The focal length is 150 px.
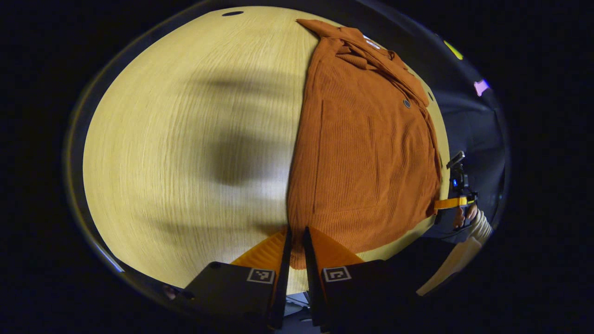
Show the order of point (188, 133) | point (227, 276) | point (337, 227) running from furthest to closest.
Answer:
point (337, 227)
point (188, 133)
point (227, 276)

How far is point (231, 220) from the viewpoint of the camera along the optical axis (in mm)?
136

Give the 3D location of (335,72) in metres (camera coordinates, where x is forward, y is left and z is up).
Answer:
(0.166, -0.060, 0.165)

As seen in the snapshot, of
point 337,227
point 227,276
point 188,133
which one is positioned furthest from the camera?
point 337,227

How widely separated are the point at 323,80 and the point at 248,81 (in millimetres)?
98

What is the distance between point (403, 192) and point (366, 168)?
0.107 m

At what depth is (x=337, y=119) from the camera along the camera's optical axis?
6.60 inches

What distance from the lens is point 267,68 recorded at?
14.1 centimetres

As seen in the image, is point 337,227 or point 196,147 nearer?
point 196,147

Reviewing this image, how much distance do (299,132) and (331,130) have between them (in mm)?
41

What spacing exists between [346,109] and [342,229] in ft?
0.576

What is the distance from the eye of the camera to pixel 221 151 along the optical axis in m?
0.132

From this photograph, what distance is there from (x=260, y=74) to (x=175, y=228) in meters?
0.227

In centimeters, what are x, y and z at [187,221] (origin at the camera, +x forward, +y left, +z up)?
(12.0, 11.6, -6.2)

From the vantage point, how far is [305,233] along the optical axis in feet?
0.451

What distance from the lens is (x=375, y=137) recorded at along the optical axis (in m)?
0.184

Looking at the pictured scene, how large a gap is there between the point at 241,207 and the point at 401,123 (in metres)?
0.291

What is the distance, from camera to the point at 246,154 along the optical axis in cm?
14.0

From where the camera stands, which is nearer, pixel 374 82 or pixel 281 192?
pixel 281 192

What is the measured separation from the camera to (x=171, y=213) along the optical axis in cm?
11.4

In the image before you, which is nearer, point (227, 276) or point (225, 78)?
point (227, 276)

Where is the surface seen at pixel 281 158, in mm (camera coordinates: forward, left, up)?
(152, 14, 14)

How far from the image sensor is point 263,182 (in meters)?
0.146
